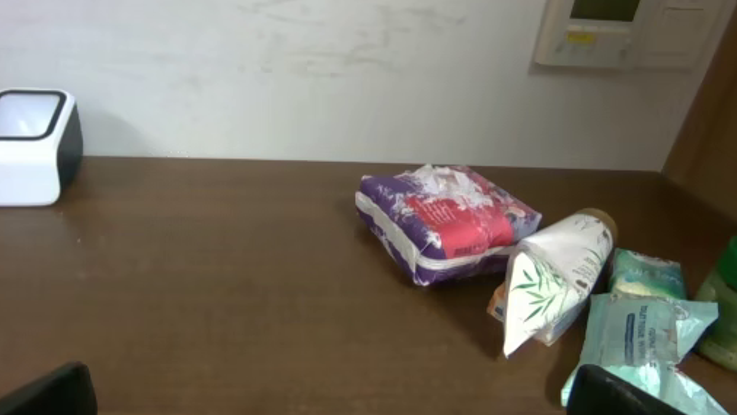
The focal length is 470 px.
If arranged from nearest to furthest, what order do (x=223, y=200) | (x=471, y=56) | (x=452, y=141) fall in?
(x=223, y=200) < (x=471, y=56) < (x=452, y=141)

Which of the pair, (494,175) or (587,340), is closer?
(587,340)

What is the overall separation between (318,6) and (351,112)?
5.33 inches

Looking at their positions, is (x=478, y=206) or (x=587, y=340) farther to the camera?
(x=478, y=206)

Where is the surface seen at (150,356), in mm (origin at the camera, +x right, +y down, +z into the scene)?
(-148, 101, 306)

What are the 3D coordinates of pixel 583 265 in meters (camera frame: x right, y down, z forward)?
(0.169, 0.046, 0.388)

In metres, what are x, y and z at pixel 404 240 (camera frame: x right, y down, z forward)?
(0.029, 0.028, 0.399)

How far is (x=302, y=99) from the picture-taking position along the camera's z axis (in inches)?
23.60

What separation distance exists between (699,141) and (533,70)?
274 mm

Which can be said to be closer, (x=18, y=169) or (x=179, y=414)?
(x=179, y=414)

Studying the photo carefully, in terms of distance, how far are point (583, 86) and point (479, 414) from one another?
20.36 inches

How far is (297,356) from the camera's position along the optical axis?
12.74 inches

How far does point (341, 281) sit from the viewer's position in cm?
40.4

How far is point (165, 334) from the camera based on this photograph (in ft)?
1.07

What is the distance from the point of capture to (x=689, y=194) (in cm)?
68.2

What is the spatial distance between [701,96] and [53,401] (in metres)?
0.83

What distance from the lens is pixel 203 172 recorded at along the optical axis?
568 mm

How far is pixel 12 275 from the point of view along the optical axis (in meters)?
0.36

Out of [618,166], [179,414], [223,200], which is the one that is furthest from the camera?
[618,166]

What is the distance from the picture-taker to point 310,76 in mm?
588

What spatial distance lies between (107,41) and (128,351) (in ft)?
1.28

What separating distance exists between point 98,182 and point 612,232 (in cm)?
53.9

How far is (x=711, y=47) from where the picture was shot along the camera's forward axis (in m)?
0.67
